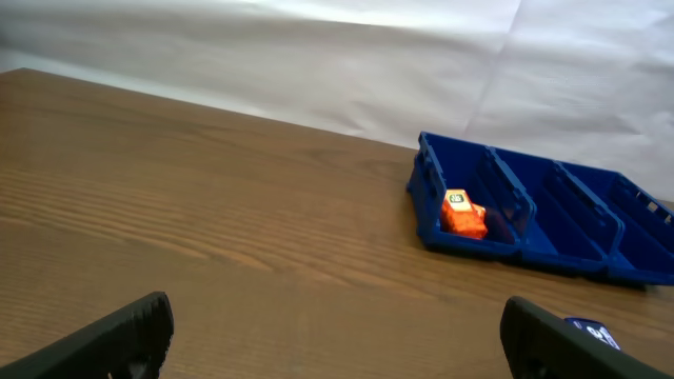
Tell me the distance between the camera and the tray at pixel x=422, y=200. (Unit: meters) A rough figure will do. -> approximately 0.41 m
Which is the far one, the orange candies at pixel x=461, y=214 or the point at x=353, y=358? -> the orange candies at pixel x=461, y=214
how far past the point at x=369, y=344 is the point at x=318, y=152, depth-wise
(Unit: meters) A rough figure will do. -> approximately 0.27 m
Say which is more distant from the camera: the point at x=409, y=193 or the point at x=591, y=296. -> the point at x=409, y=193
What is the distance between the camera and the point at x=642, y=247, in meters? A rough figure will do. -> approximately 0.42 m
